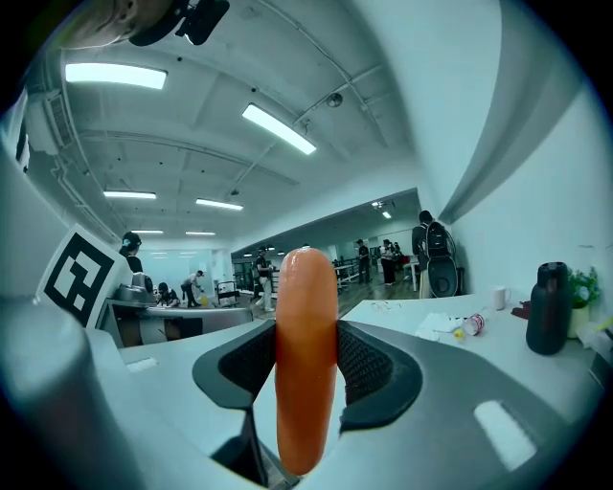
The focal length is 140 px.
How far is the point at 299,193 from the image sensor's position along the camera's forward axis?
354.6 cm

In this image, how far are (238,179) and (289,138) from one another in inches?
80.02

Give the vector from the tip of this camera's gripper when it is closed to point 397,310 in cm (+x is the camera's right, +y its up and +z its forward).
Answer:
(49.1, -29.5, 55.6)

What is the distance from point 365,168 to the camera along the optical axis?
252.3 cm

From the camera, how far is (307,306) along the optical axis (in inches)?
3.75

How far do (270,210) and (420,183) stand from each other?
3744 millimetres

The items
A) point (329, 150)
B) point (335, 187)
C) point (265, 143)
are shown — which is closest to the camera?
point (265, 143)

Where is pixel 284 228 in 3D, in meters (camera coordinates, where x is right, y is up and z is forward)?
(-0.566, 0.454, 3.805)

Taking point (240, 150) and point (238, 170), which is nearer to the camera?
point (240, 150)

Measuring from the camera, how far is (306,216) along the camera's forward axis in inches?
132.67

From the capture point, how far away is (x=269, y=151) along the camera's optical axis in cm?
240.7

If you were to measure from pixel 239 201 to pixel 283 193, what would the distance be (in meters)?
1.365

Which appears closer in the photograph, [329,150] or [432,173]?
[432,173]

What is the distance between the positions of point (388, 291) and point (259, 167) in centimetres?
389.1

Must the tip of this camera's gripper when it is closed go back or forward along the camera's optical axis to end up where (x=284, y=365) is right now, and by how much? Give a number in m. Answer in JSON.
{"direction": "back", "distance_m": 0.019}

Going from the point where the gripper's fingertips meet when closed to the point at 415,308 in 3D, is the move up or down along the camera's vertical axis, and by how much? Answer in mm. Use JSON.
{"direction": "down", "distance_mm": 279}

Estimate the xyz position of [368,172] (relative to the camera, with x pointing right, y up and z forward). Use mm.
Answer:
(1188, 1394, 2489)

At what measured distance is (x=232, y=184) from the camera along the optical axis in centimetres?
326.9

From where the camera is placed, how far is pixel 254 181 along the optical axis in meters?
3.283

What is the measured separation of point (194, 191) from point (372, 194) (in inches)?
164.12

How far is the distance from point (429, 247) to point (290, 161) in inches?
110.91

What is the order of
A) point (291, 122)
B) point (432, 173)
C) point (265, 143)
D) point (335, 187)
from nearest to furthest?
point (432, 173), point (291, 122), point (265, 143), point (335, 187)

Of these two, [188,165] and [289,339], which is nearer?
[289,339]

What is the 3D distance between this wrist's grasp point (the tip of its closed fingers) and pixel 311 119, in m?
2.477

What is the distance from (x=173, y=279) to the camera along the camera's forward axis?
3.646 meters

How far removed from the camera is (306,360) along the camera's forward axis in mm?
85

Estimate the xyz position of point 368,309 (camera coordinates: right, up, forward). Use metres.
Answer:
(0.365, -0.379, 0.776)
